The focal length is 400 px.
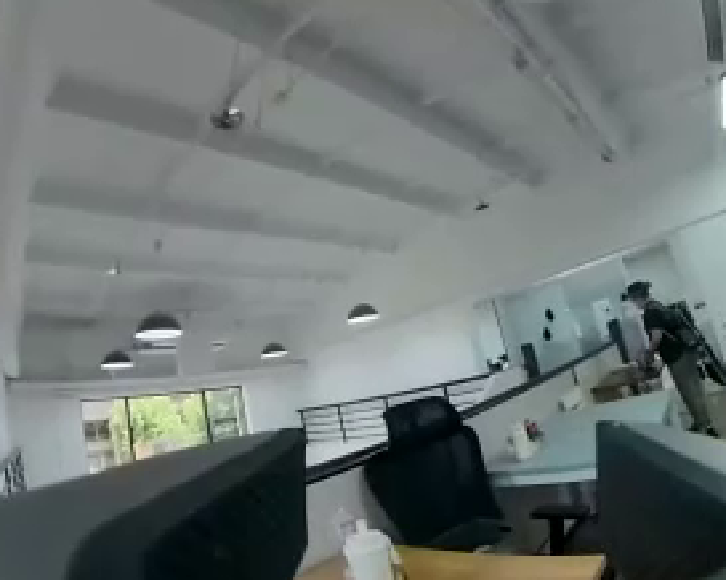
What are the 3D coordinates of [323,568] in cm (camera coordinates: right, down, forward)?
(-15.1, 82.8, 112.2)

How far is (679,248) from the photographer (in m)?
4.175

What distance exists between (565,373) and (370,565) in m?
2.637

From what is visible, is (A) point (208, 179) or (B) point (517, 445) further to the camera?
(A) point (208, 179)

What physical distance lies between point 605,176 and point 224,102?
4.922 metres

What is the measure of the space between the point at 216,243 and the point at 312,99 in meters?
3.140

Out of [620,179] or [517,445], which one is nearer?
[517,445]

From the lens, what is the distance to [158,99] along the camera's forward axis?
3.219 metres

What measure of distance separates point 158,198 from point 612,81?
5243mm

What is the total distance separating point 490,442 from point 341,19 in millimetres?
2946

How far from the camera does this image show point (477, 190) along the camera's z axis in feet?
19.488

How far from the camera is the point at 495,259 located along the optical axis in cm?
582.0

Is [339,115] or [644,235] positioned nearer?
[339,115]

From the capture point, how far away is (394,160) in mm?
4795

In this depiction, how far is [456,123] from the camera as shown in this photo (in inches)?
160.27

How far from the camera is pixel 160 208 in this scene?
4830 mm

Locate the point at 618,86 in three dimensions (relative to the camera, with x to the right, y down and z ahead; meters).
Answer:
(2.597, -2.135, 3.281)

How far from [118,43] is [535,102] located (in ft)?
12.820

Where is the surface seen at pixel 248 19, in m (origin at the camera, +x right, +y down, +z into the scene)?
(-0.867, -1.800, 2.433)

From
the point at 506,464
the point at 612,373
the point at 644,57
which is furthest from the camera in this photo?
the point at 612,373

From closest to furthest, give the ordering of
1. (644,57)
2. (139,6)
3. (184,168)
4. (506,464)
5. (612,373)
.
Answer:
(506,464), (139,6), (644,57), (612,373), (184,168)

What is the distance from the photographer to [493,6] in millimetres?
2147

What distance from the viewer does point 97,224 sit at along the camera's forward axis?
15.653 feet
